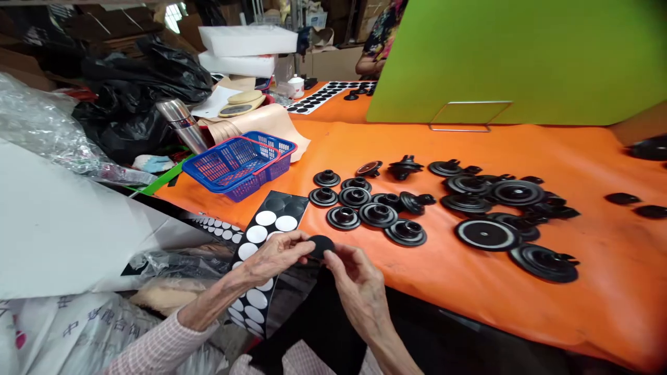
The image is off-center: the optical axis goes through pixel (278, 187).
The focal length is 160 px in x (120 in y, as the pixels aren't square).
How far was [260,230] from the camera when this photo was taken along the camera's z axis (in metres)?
0.34

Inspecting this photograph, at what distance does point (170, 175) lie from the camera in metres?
0.48

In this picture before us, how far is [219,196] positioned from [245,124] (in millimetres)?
271

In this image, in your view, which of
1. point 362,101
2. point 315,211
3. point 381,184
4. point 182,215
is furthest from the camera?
point 182,215

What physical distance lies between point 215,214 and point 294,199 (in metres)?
0.19

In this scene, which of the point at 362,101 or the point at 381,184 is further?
the point at 362,101

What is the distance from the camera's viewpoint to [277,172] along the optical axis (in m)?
0.42

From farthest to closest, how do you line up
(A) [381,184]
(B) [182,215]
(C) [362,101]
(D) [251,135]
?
(B) [182,215], (C) [362,101], (D) [251,135], (A) [381,184]

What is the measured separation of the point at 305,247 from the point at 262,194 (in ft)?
0.68

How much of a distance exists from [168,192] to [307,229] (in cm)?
41.2

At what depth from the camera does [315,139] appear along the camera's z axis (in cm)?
55.1

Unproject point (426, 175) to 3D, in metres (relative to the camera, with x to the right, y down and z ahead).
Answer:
(0.357, -0.038, 0.392)

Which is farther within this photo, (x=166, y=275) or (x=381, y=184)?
(x=166, y=275)

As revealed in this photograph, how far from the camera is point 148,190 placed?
45.2cm

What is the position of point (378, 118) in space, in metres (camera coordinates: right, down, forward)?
(0.337, -0.307, 0.547)

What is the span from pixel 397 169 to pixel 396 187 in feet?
0.18

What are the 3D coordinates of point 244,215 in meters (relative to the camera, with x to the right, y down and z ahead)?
(-0.075, 0.085, 0.367)

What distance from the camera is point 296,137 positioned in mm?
548

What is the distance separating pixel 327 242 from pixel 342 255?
31mm

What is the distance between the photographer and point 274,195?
15.51 inches

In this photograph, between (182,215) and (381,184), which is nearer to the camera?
(381,184)

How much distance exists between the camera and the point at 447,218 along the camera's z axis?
1.017ft

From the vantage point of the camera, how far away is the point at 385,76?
0.45m
